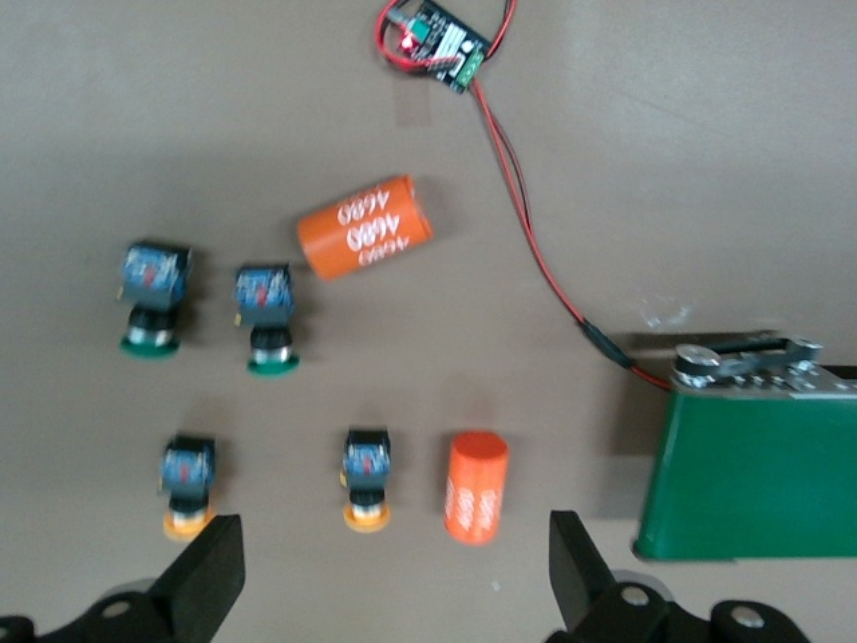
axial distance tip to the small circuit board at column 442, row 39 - 172 mm
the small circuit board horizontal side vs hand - right
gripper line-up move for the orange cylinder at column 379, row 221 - left by 23 mm and up by 114 mm
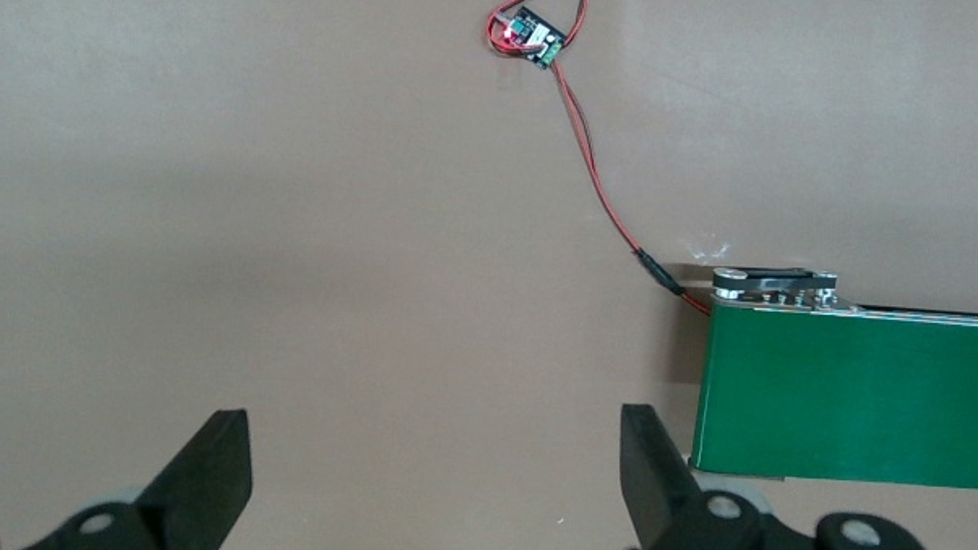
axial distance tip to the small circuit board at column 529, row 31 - 401 mm
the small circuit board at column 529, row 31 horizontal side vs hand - right
